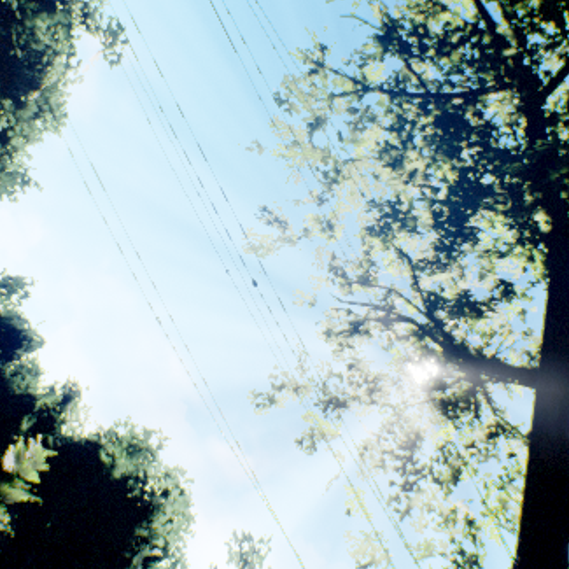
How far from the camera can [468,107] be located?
11485 millimetres

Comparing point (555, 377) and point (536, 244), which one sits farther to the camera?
point (536, 244)

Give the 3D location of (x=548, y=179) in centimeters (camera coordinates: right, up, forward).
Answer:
(317, 133, 716)

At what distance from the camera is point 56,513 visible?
40040 millimetres

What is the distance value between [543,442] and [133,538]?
124 ft

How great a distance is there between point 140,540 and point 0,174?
30605 mm

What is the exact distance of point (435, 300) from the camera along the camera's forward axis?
1334 cm

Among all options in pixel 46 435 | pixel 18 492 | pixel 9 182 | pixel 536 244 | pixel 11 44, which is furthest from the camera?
pixel 9 182

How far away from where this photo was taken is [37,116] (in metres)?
42.3

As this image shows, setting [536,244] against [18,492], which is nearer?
[536,244]

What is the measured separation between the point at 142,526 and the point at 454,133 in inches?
1492

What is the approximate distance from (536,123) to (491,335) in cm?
603

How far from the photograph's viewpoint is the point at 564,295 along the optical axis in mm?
8704

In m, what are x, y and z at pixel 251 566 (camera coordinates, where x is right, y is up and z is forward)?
(-4.53, -33.05, 69.65)

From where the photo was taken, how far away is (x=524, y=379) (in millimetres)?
8441

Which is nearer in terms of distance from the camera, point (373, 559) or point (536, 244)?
point (373, 559)

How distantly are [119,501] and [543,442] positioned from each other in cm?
4123

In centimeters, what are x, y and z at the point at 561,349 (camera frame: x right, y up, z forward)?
(364, -81, 812)

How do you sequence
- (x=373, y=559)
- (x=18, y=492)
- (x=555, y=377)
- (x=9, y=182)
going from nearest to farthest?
(x=555, y=377), (x=373, y=559), (x=18, y=492), (x=9, y=182)

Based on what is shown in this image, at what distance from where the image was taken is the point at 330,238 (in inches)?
556

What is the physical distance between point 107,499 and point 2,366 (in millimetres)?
16972

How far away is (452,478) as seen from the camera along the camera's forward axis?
1104 centimetres

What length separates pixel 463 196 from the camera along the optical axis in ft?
36.6
